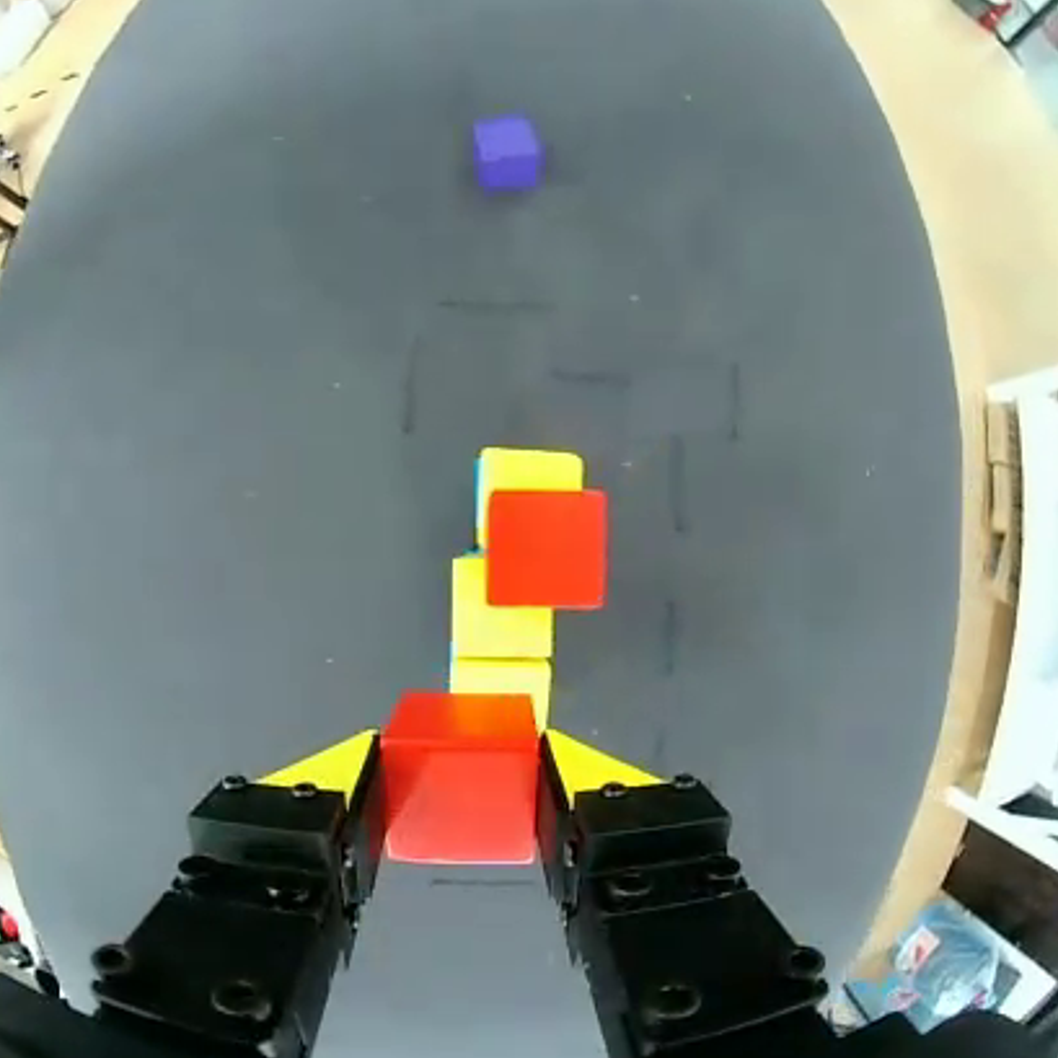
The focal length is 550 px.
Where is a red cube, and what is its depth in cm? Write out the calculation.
Location: (547, 534)
Edge pixels: (487, 549), (606, 549)
Size in the image = 606 - 487 = 119 px
Physical size ~ 3.0 cm
Depth = focal length * physical size / size in the image = 550 * 3.0 / 119 = 13.9 cm
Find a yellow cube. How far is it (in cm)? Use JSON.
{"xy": [510, 676], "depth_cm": 16.5}
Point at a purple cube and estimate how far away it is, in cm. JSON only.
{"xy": [505, 143], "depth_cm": 22.1}
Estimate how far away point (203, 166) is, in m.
0.253
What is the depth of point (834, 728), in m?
0.251
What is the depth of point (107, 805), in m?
0.261
